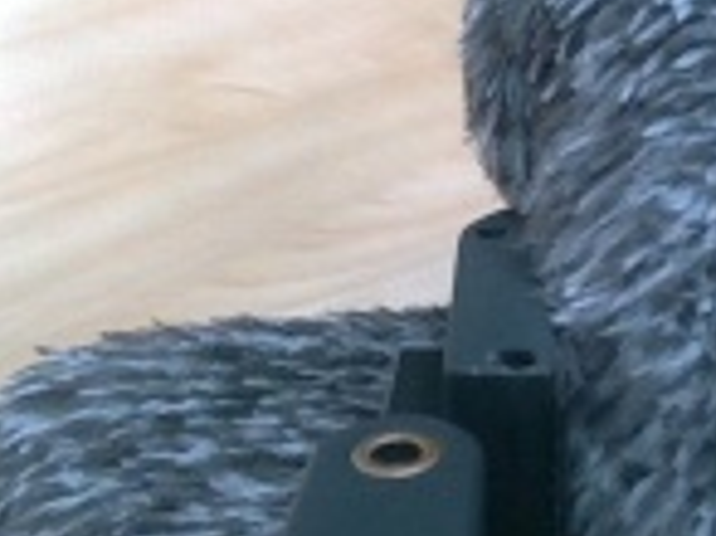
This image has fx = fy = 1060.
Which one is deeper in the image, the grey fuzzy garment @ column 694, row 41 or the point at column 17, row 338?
The point at column 17, row 338
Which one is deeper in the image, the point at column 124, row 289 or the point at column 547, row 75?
The point at column 124, row 289
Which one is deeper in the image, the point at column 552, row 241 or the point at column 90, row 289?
The point at column 90, row 289
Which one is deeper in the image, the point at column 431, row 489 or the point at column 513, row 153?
The point at column 513, row 153
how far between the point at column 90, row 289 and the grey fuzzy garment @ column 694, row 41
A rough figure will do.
8 in
